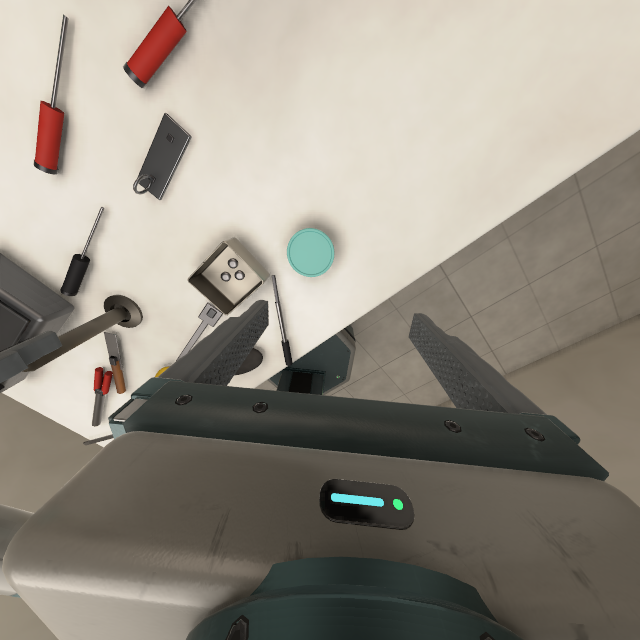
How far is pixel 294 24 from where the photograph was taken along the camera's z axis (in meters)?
0.372

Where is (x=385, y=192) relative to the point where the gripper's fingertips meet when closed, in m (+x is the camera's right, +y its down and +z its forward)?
(0.119, -0.264, 0.268)

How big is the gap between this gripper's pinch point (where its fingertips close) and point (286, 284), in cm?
39.7

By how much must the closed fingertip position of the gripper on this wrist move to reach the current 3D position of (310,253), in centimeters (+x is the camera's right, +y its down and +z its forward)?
(-3.8, -14.4, 29.2)

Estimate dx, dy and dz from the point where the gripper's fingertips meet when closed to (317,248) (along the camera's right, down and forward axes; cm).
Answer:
(-2.3, -15.3, 28.6)

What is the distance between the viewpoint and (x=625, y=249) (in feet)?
3.801

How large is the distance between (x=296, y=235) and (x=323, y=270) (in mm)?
94

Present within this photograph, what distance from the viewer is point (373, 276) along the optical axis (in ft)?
1.836

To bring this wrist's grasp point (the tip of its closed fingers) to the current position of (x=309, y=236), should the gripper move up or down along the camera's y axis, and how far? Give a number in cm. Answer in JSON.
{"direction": "up", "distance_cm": 17.5}

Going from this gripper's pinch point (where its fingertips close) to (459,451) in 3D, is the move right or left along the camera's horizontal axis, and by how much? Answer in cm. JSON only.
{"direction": "right", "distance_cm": 2.0}

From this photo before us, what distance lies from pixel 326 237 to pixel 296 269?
0.315 ft

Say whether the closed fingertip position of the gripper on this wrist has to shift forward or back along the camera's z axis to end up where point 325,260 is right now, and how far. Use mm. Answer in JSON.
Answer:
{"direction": "forward", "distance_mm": 297}

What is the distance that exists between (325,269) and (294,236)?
96mm

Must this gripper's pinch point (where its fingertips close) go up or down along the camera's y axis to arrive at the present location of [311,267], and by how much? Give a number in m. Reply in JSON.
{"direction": "up", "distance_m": 0.117}

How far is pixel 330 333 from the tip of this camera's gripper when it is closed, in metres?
0.436

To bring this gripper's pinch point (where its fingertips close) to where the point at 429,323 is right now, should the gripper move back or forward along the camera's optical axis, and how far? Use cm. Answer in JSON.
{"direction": "back", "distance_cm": 2.9}

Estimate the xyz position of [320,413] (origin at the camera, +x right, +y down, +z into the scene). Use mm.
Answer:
(0, 29, 70)

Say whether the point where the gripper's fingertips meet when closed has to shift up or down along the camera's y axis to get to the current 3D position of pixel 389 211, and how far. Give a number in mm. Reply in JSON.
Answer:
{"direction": "up", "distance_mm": 232}

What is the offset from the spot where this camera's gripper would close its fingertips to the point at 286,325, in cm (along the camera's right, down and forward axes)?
(-11.1, 1.6, 42.9)

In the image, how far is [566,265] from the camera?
120.9cm
